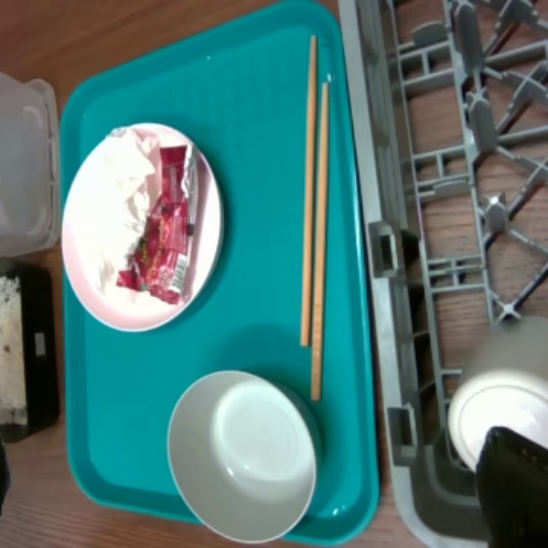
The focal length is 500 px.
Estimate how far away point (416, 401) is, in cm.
26.1
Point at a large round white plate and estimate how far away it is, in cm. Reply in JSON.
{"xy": [131, 311], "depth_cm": 45.3}
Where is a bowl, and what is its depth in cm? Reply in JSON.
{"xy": [242, 436], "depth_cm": 39.2}
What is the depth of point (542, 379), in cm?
20.2
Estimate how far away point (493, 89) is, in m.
0.32
